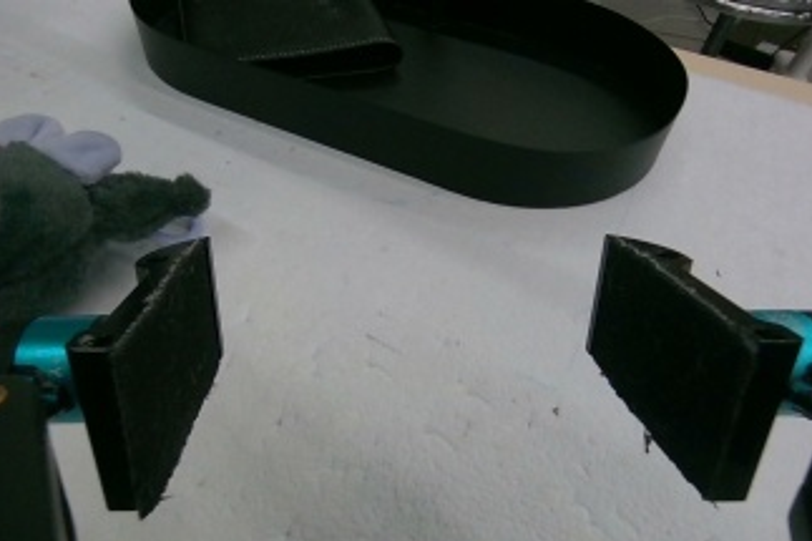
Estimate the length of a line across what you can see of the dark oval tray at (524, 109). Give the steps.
Actual size ≈ 22.6 cm
Opposite edges: (209, 103), (682, 103)
Apparent size = 682 − 209 = 473 px
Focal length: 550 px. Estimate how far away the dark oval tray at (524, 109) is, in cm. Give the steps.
Depth = focal length × actual size / apparent size = 550 × 22.6 / 473 = 26.3 cm
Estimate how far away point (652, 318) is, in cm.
9.2
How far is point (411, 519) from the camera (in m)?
0.15
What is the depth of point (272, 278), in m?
0.20
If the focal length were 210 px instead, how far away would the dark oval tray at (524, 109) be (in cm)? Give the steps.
Depth = focal length × actual size / apparent size = 210 × 22.6 / 473 = 10.0 cm
